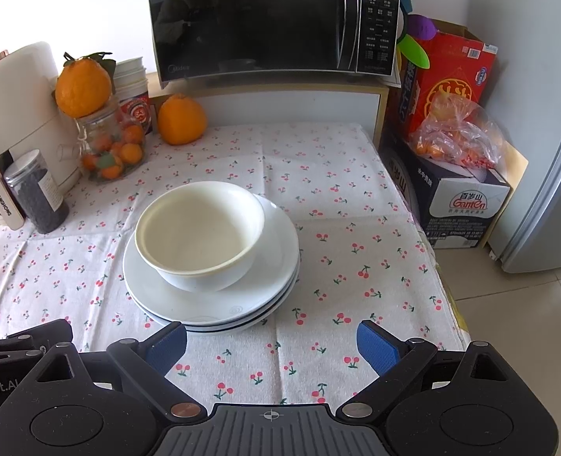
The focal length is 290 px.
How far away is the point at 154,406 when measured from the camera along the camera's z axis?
5.3 centimetres

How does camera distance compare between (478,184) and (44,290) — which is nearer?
(44,290)

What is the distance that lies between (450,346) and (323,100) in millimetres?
525

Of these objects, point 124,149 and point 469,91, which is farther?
point 469,91

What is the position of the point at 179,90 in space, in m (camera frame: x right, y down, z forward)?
(-0.212, -0.299, 0.553)

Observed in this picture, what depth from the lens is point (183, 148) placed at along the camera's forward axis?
51.7 cm

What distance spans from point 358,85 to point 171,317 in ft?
1.886

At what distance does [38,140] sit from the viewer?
34.1cm

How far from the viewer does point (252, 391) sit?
0.719 feet

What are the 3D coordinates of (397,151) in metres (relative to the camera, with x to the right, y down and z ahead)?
(0.339, -0.227, 0.786)

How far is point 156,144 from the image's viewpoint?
527 millimetres

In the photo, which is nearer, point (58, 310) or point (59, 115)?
point (58, 310)

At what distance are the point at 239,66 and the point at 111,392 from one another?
1.807 ft

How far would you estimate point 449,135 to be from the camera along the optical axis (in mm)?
617

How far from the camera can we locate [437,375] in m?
0.074

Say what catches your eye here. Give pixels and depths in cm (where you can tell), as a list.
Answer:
- plates [216, 305]: 24.5 cm
- bowl [201, 235]: 29.1 cm
- fridge [546, 160]

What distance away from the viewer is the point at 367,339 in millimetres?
114

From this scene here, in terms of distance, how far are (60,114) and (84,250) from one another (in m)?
0.269
